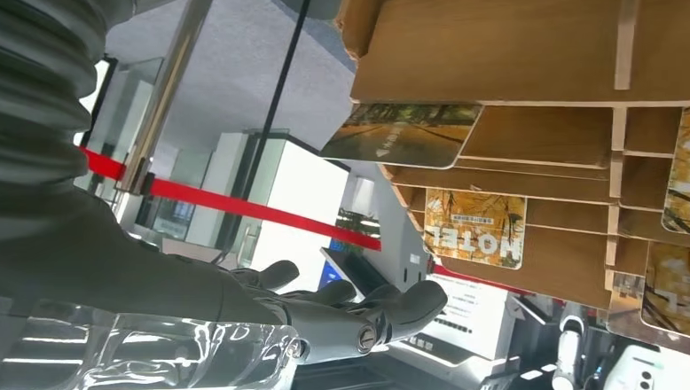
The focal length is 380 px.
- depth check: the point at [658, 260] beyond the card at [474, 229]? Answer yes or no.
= No
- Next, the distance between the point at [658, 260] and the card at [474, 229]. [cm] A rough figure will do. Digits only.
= 7
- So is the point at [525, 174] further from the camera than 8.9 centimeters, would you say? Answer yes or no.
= Yes
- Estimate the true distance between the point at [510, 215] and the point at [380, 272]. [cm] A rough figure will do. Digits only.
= 109
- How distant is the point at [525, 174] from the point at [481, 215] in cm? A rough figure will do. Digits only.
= 3
